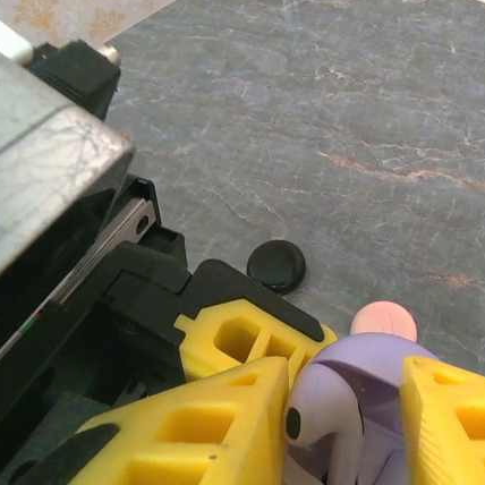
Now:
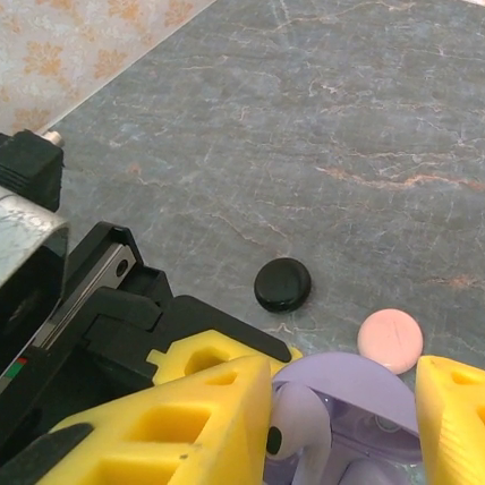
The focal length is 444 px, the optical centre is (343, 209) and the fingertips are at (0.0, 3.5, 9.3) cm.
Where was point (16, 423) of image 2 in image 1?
[24, 384]
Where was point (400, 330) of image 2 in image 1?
[395, 323]
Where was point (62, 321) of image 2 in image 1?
[78, 275]
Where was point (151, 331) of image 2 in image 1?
[179, 294]
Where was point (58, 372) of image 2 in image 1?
[75, 330]
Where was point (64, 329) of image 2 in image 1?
[79, 284]
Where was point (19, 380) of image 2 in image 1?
[31, 336]
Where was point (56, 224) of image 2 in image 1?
[126, 146]
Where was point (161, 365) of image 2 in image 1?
[189, 332]
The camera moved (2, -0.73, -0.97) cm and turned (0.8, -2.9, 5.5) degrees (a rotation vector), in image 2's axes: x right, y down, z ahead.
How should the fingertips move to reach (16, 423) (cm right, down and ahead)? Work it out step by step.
Match in image 1: (24, 384)
Lens distortion: small
With the camera's turn undone = (24, 384) rotated by (-0.8, 2.9, -5.5) degrees = (73, 413)
Parallax in x = 73 − 16 = 57 px
Pixels from centre = 73 − 343 = -270 px
Depth = (focal length × move right − pixels from centre × move ahead) / parallax = (444 × 2 − (-270) × (-0.97)) / 57 = (888 − 261.9) / 57 = 626.1 / 57 = 11.0 cm
Right of the camera = (x − centre x) × depth / focal length = (16 − 343) × 11.0 / 444 = -8.1 cm
Down from the camera = (y − centre y) × depth / focal length = (423 − 209) × 11.0 / 444 = 5.3 cm
Offset = (right, down, depth) − fingertips = (-8.1, 5.3, 11.0) − (0.0, 3.5, 9.3) = (-8.1, 1.8, 1.7) cm
Between the fingers? no
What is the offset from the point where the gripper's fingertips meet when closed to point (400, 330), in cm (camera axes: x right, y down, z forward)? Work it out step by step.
Match in image 1: (395, 323)
Lens distortion: small
With the camera's turn undone = (395, 323) rotated by (-0.8, 2.9, -5.5) degrees = (429, 324)
Parallax in x = 429 − 400 = 29 px
Pixels from centre = 429 − 343 = 86 px
Depth = (focal length × move right − pixels from centre × move ahead) / parallax = (444 × 2 − 86 × (-0.97)) / 29 = (888 − (-83.42)) / 29 = 971.42 / 29 = 33.5 cm
Right of the camera = (x − centre x) × depth / focal length = (400 − 343) × 33.5 / 444 = 4.3 cm
Down from the camera = (y − centre y) × depth / focal length = (330 − 209) × 33.5 / 444 = 9.1 cm
Offset = (right, down, depth) − fingertips = (4.3, 9.1, 33.5) − (0.0, 3.5, 9.3) = (4.3, 5.6, 24.2) cm
Between the fingers? no
